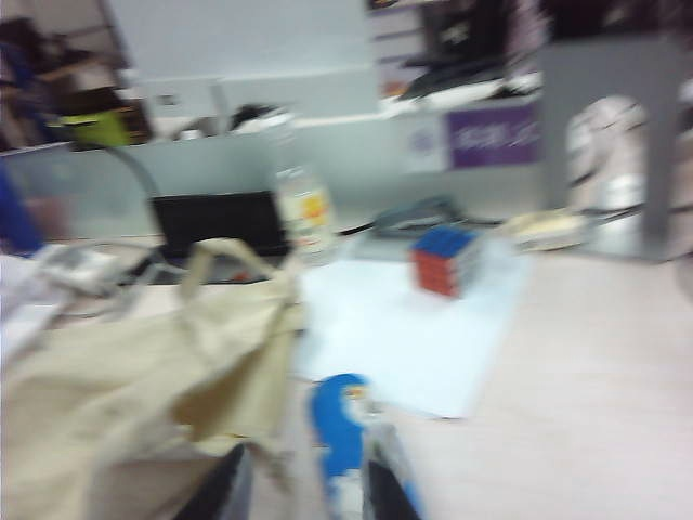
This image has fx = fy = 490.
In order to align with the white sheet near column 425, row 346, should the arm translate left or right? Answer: Going by the photo, right.
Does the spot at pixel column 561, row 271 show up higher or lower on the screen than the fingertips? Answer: In the picture, the spot at pixel column 561, row 271 appears higher than the fingertips.
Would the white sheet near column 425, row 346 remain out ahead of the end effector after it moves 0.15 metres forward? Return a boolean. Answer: True
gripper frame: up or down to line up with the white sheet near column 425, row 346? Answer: It's down.
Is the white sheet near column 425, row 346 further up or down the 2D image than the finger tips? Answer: The white sheet near column 425, row 346 is further up in the 2D image.
